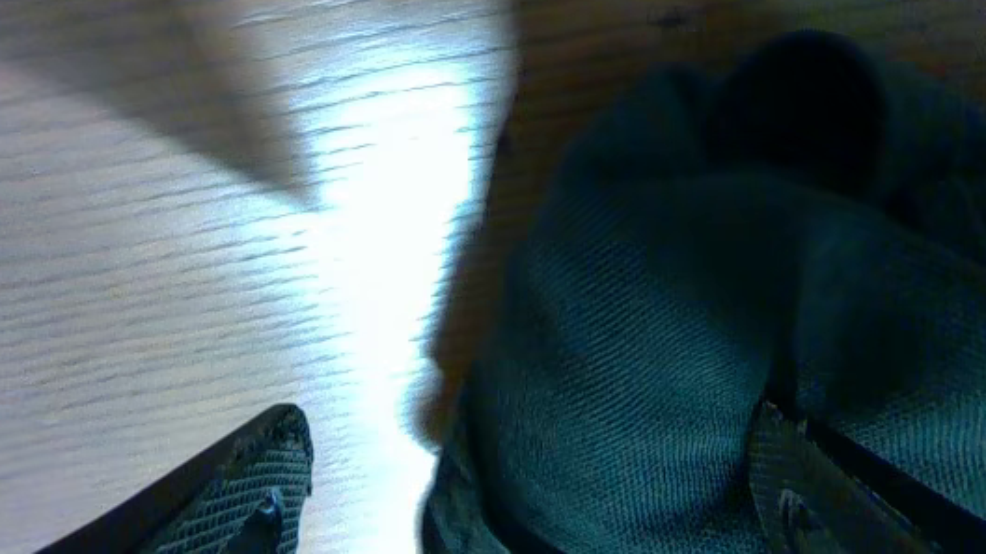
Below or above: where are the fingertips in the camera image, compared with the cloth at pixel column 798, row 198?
Below
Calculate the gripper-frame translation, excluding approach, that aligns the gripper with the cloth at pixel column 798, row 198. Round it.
Right: 4 cm, up: 3 cm
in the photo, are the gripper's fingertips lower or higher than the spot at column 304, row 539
Higher
